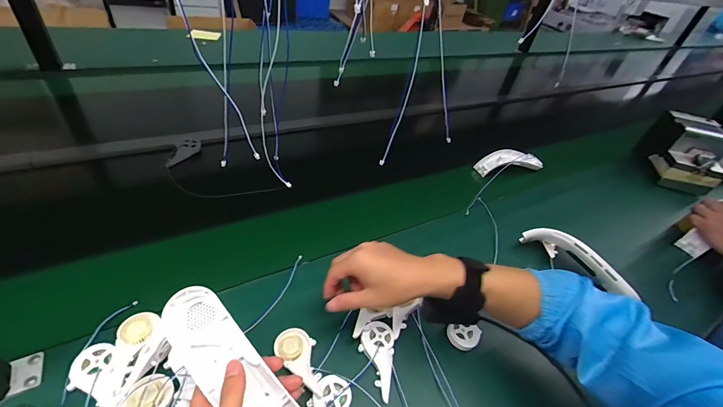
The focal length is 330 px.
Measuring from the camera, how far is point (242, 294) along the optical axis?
0.454 metres

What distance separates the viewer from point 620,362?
0.302 metres

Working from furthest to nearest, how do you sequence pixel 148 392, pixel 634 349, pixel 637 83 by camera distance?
1. pixel 637 83
2. pixel 148 392
3. pixel 634 349

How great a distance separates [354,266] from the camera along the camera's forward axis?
388 millimetres

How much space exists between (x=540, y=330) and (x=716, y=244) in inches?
22.54

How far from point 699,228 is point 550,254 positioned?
354 millimetres

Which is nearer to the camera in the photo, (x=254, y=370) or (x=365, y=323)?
(x=254, y=370)

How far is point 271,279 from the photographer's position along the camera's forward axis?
48.9 cm

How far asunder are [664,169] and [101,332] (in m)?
1.224

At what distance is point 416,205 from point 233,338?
52.6 centimetres

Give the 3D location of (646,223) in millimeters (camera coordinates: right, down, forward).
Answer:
(814, 57, 932)

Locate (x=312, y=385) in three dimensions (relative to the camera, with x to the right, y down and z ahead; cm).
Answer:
(-5.6, 20.9, 37.4)

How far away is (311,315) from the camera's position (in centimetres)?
49.7

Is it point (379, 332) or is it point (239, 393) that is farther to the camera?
point (379, 332)

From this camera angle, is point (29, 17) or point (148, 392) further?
point (29, 17)

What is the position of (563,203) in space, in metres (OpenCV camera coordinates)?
(0.626, 0.001, 1.014)

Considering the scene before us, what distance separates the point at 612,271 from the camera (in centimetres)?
54.5

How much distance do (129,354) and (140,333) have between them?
1.04 inches

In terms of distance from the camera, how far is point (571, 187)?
0.982m

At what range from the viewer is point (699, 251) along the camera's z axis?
2.173 ft

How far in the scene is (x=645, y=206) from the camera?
917mm

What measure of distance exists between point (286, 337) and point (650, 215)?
1.048m

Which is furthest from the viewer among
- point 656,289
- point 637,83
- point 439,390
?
point 637,83
